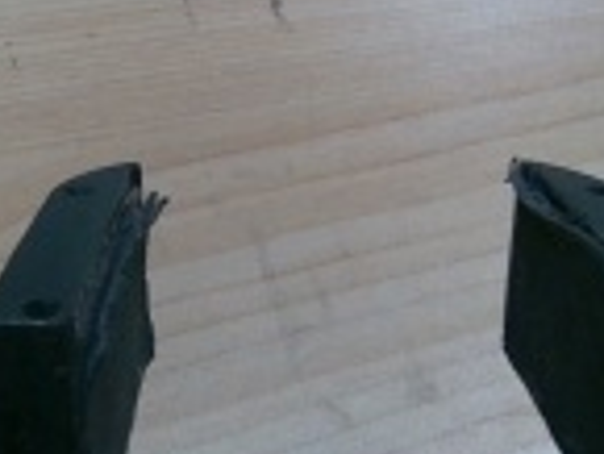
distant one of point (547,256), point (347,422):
point (347,422)
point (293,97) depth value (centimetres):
20.0
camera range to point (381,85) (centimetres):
20.5
